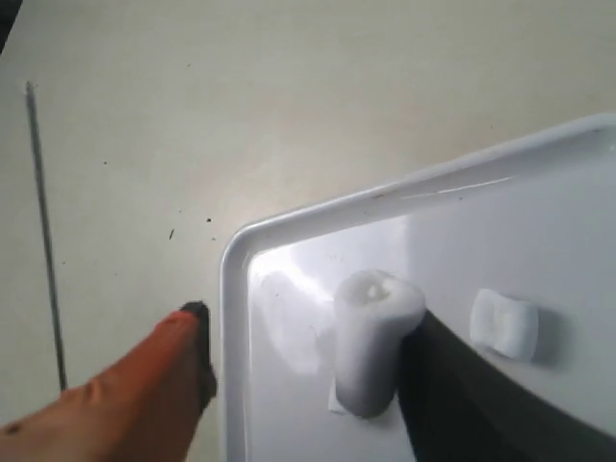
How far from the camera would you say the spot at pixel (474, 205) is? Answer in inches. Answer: 9.4 inches
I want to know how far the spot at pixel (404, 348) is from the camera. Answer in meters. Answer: 0.110 meters
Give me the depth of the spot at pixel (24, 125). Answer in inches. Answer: 24.1 inches
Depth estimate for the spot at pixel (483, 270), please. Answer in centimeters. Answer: 22.8 centimeters
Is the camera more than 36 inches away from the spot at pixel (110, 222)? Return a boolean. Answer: false
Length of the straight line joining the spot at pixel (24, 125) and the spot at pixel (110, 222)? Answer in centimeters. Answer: 27.9 centimeters
